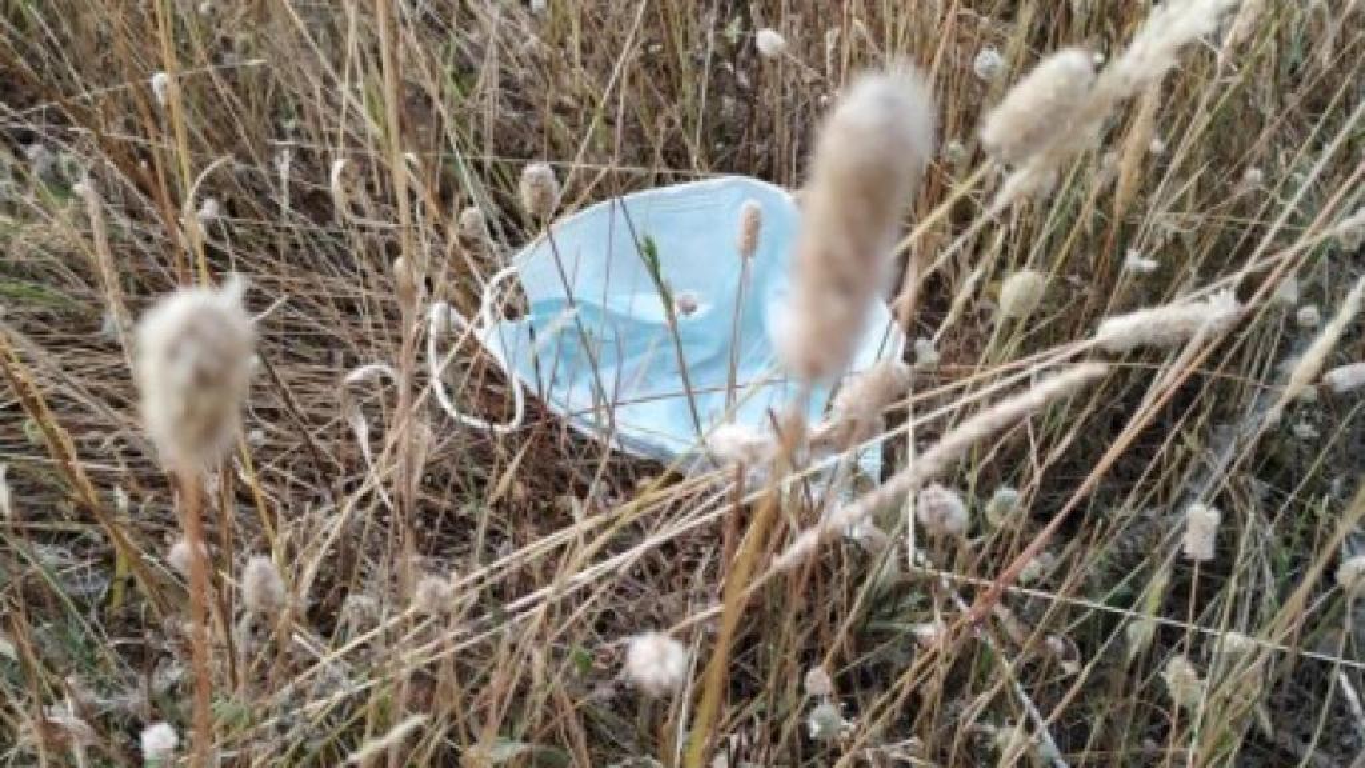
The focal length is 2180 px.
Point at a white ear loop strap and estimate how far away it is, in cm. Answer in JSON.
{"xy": [439, 363], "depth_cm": 74.5}
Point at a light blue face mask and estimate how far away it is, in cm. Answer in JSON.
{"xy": [637, 320], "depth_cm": 86.7}
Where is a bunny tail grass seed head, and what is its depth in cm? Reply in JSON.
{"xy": [944, 455], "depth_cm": 45.9}
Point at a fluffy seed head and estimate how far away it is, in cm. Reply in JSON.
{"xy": [853, 216], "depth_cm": 34.0}
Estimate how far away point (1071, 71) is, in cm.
44.5
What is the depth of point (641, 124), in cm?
90.8
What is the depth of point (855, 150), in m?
0.340
